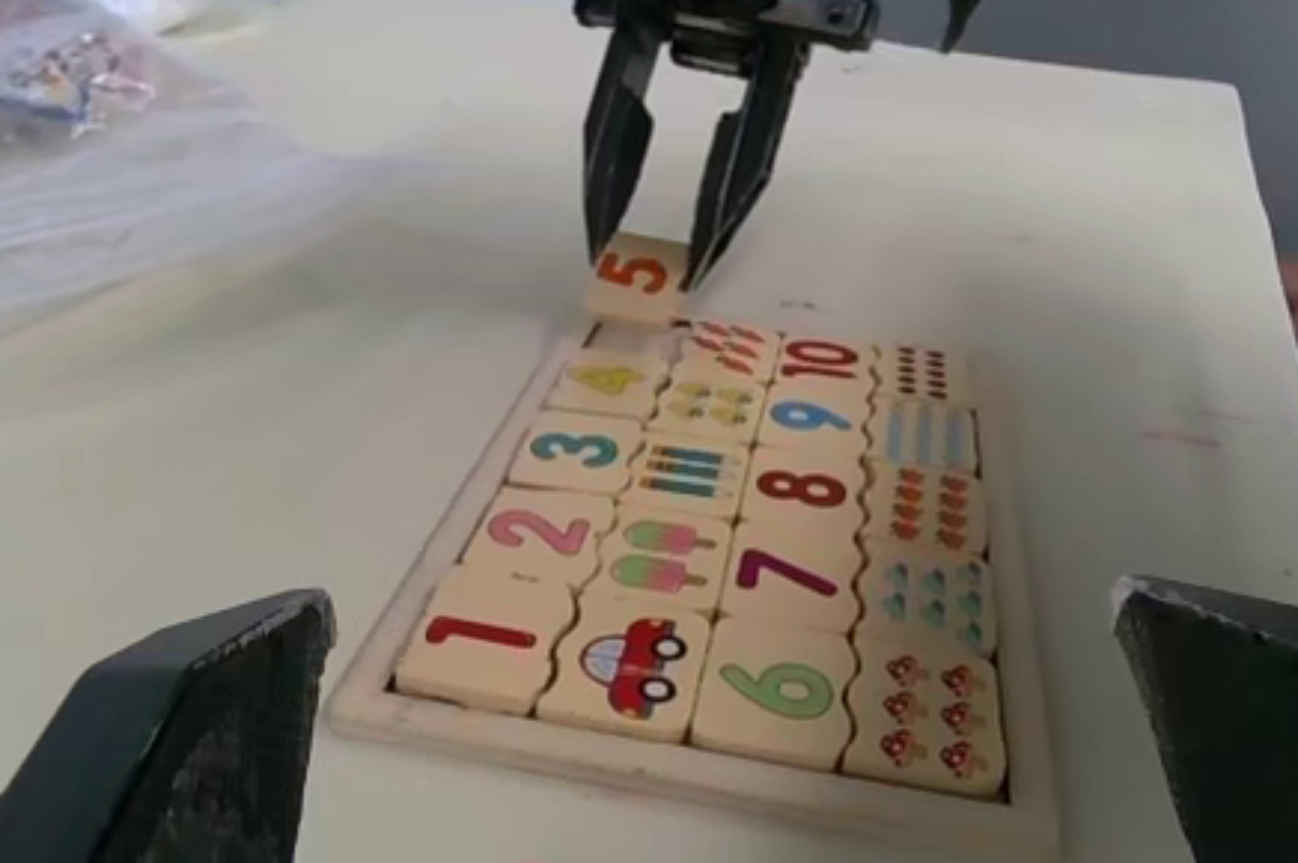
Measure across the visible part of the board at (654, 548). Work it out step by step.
Actual span ≈ 13.2 cm
Opposite edges: (448, 508), (1035, 622)
Span in pixels = sqrt((1035 - 448)^2 + (622 - 508)^2) = 598 px
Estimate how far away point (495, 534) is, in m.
0.264
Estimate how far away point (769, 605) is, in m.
0.248
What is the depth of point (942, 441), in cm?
31.0
